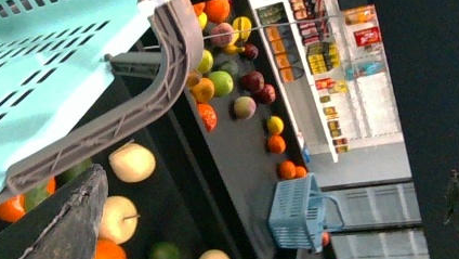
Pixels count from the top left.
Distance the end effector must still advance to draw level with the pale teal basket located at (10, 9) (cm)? 33 cm.
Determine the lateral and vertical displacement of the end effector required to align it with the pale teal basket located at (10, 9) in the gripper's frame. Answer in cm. 23 cm to the left and 8 cm down.
